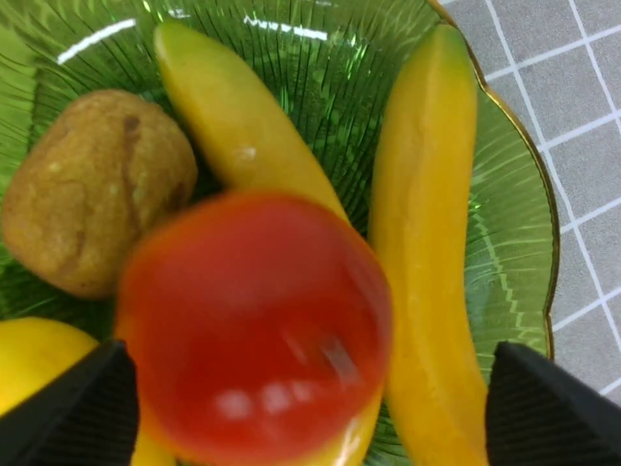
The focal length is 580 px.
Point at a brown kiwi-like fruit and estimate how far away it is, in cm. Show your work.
Position in the image: (90, 188)
Edge pixels: (31, 272), (163, 111)
Size in the image = √((163 - 31)² + (272 - 111)²) = 208 px
Actual size ≈ 6.2 cm
Depth = focal length × actual size / size in the image = 580 × 6.2 / 208 = 17.3 cm
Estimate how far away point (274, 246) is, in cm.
14.3
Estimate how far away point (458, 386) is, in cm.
20.5
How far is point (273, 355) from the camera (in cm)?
13.4
